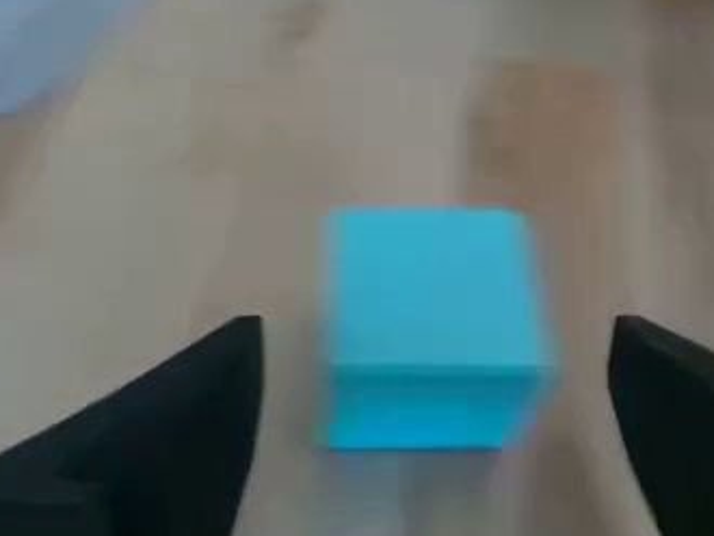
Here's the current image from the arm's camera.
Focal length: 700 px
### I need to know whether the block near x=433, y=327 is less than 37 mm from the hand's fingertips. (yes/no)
yes

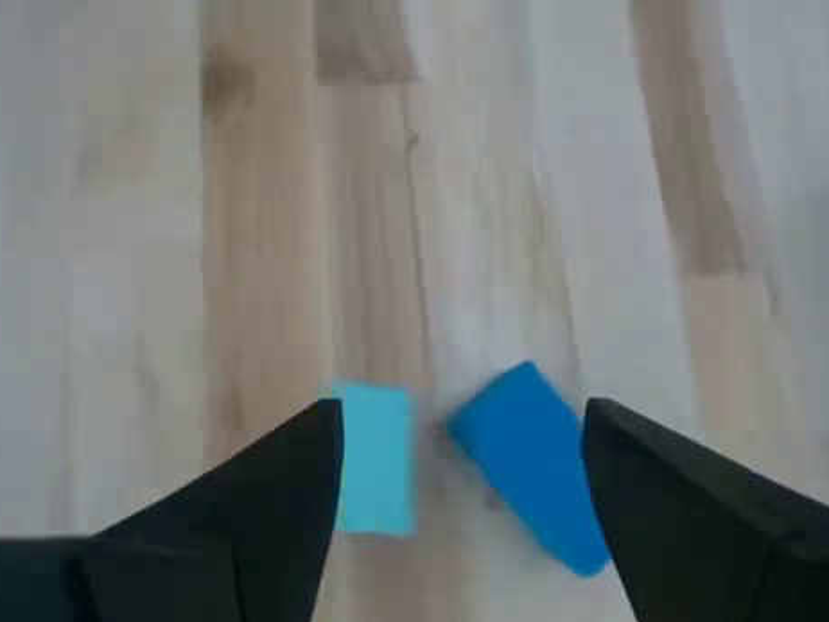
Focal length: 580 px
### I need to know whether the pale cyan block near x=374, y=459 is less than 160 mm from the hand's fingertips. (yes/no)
yes

